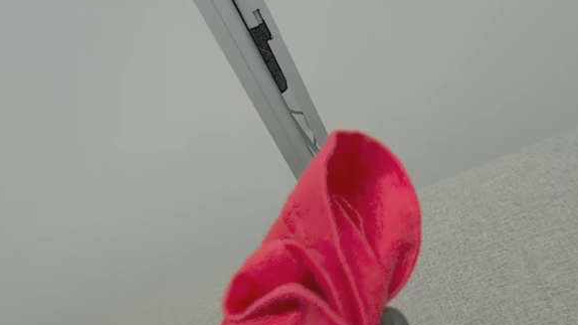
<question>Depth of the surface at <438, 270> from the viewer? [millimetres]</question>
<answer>It's about 279 mm away.</answer>
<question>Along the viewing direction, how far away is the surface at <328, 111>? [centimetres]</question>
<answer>The camera is 66 cm from the surface at <328, 111>.</answer>
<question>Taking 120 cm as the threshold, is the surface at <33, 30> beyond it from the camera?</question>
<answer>no</answer>
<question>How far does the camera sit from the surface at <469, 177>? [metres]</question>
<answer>Its depth is about 0.38 m.</answer>
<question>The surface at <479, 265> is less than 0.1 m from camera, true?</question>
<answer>no</answer>
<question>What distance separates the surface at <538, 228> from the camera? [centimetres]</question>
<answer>Roughly 27 cm from the viewpoint.</answer>
